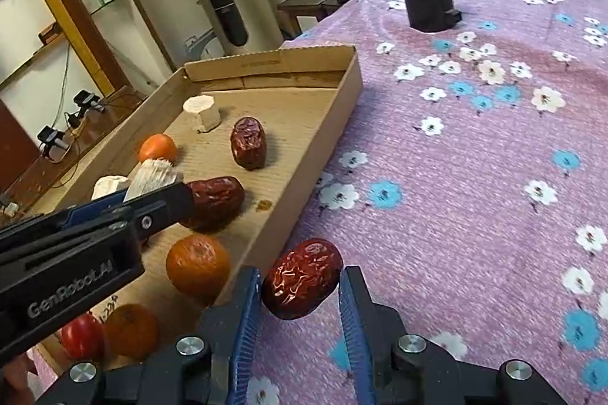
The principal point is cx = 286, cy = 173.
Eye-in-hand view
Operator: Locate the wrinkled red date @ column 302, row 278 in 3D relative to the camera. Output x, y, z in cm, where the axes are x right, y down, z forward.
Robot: (0.2, 3.1, 11.7)
